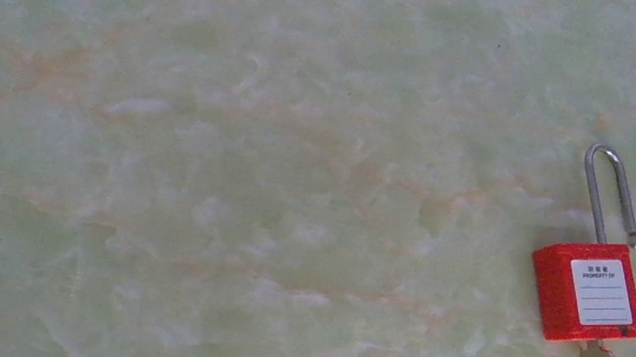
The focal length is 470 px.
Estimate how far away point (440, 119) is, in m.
0.25
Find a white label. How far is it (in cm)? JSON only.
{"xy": [598, 278], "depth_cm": 21.7}
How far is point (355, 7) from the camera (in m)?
0.25
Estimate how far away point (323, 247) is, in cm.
22.3
